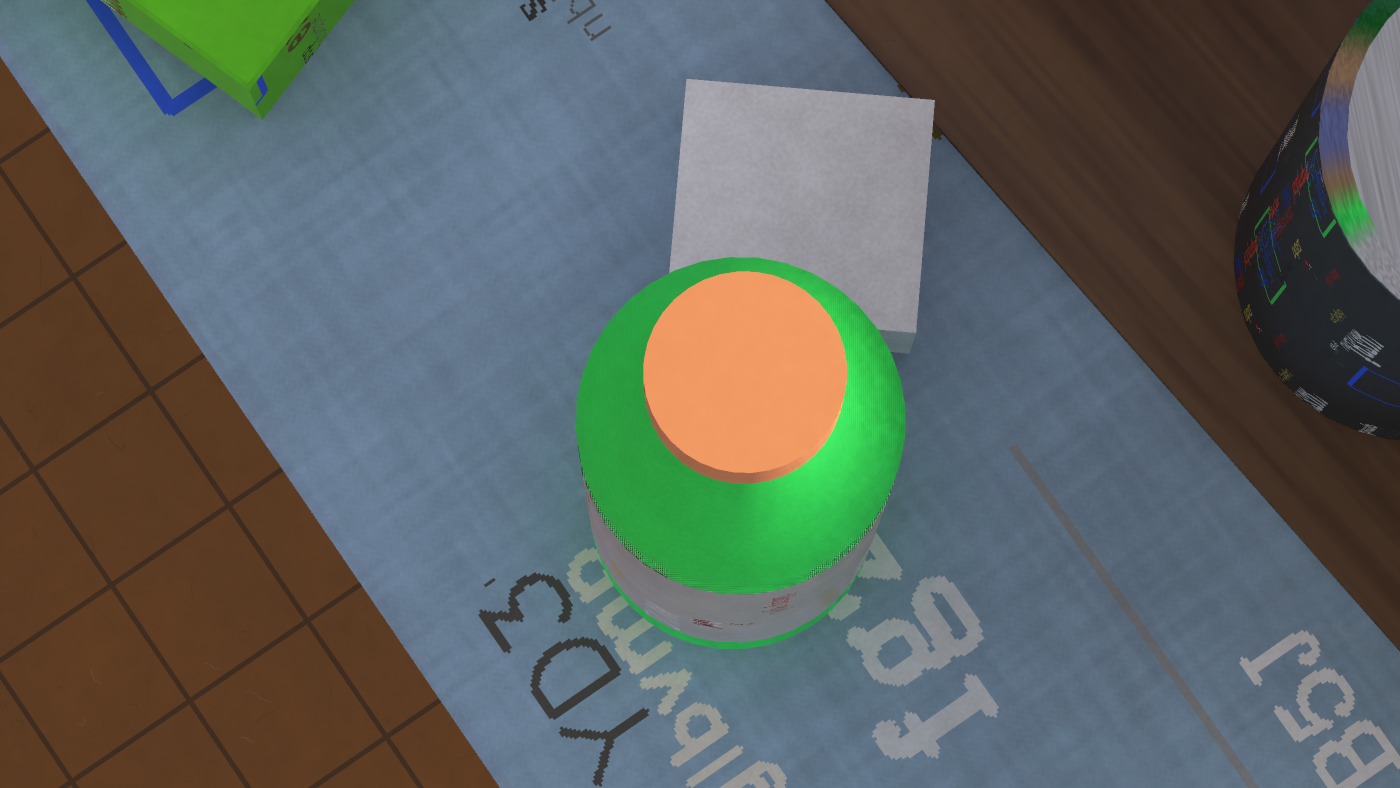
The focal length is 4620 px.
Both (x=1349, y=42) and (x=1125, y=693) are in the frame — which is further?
(x=1125, y=693)

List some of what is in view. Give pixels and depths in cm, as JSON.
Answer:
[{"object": "block", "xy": [810, 189], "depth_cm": 82.8}]

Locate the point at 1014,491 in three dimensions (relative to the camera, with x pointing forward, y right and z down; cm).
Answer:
(84.5, 5.8, 1.8)

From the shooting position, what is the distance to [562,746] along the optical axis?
0.838 meters

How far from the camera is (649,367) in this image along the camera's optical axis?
679 millimetres

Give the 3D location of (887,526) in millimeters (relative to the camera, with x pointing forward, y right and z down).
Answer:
(844, 34, 24)

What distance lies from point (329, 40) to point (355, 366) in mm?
61

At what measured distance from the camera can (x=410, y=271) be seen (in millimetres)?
851

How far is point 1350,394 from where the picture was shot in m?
0.811

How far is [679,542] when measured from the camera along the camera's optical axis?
0.718 meters

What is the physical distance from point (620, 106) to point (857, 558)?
0.390 ft

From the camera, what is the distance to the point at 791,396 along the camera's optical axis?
0.679 metres

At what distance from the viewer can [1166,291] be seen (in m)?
0.849

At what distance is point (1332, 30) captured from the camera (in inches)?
33.69

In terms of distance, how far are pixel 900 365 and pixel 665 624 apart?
68 millimetres

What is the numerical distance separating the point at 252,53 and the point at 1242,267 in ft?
0.598

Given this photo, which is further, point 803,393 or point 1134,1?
point 1134,1

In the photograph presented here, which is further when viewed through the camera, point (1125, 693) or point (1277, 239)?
point (1125, 693)
